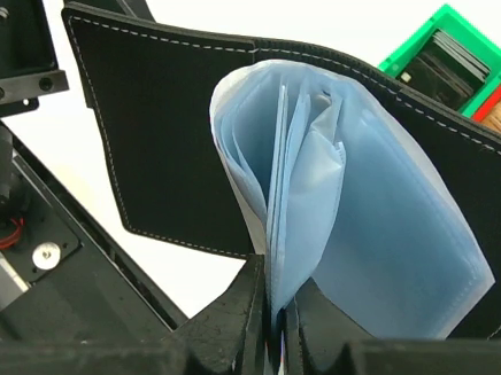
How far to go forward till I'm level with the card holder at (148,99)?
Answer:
around 4.8 centimeters
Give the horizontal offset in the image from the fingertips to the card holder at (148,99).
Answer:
left: 4.4 centimeters
